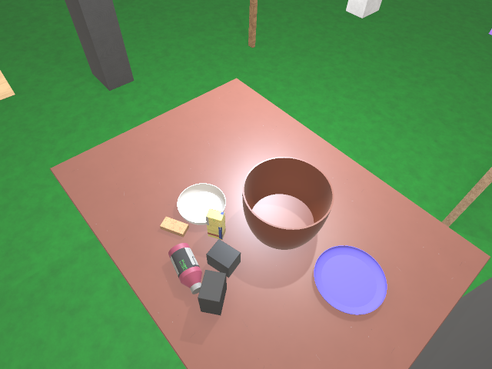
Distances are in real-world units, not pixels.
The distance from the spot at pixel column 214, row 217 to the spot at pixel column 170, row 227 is 6.2 inches.
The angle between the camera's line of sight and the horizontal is 52 degrees.
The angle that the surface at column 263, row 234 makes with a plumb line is 6 degrees.
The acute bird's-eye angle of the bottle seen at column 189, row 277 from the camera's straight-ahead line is 31 degrees.
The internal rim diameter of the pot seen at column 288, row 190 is 9.1 inches.
